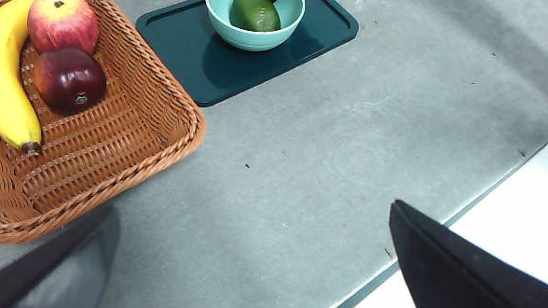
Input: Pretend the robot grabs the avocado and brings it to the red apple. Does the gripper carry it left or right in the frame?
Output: left
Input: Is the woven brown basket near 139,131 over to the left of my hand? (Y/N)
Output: Y
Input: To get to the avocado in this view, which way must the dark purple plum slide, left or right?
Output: right
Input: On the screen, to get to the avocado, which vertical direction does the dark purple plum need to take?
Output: up
